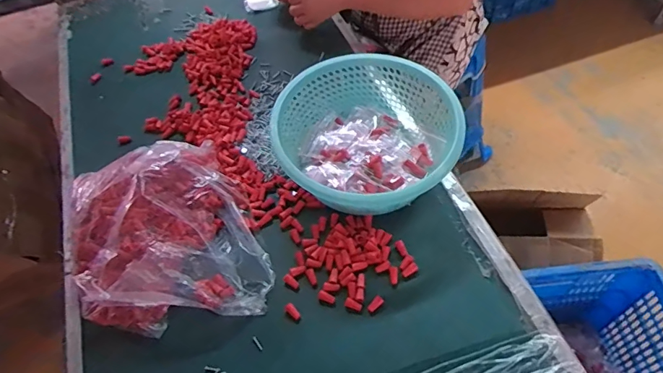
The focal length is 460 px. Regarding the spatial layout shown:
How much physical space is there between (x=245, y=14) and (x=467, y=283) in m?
0.755

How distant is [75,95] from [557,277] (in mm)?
1120

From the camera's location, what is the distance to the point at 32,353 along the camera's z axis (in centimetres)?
151.3

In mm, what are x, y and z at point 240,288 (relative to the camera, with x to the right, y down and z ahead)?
(-126, 140, 638)

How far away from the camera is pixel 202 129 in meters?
0.813

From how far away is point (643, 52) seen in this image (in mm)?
1850

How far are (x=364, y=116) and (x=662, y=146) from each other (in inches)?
54.65

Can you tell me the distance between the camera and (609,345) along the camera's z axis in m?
1.220

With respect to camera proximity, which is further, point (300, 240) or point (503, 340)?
point (300, 240)

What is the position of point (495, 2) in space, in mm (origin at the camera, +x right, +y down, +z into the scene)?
(715, -799, 2004)

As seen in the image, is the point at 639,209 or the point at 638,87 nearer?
the point at 639,209

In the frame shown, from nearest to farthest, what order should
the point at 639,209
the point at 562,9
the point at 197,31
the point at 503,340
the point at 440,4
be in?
the point at 503,340 → the point at 440,4 → the point at 197,31 → the point at 639,209 → the point at 562,9

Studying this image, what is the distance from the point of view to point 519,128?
173.4cm

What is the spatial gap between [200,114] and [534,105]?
1.401 m

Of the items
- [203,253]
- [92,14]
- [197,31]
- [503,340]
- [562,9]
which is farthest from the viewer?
[562,9]

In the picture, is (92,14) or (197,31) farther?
(92,14)

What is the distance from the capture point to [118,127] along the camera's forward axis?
0.940 meters

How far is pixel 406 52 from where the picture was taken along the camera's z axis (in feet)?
3.587

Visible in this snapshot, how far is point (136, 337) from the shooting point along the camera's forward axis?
2.069 ft

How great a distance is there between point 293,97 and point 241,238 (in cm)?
23.1

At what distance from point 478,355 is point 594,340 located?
2.924 feet

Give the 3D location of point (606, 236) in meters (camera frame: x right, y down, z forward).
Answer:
(0.881, 0.159, 1.477)

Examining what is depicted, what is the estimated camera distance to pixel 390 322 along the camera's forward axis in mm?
603
